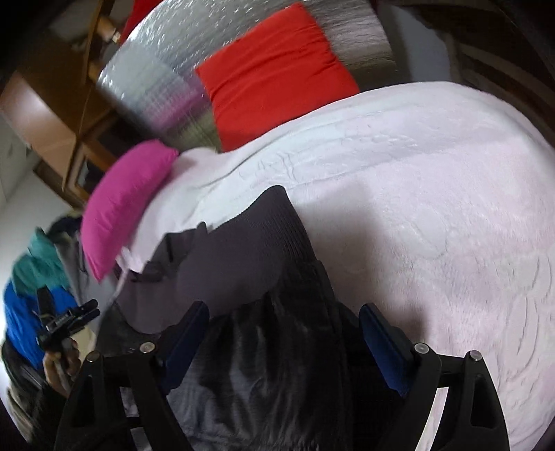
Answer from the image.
From the lens, the bedspread at column 434, row 226 is about 5.6 in away.
As the crow flies, the bedspread at column 434, row 226 to the spot at pixel column 407, row 273 is 1.9 in.
The jacket at column 264, row 312 sits 6.1 in from the camera.
The camera is separated from the spot at pixel column 297, row 134 by 13.3 in.
Out of the spot at pixel column 338, row 67 and the spot at pixel column 233, row 68, the one further from the camera is the spot at pixel column 233, row 68.
In the depth comparison of the spot at pixel column 222, row 208 and the spot at pixel column 417, row 136, the closer one is the spot at pixel column 417, row 136.
Between the spot at pixel column 207, row 213 and the spot at pixel column 407, row 273, the lens is nearest to the spot at pixel column 407, row 273.
The 3D distance between the spot at pixel column 233, row 68 and the jacket at column 264, row 312 comes to 23.4 in.
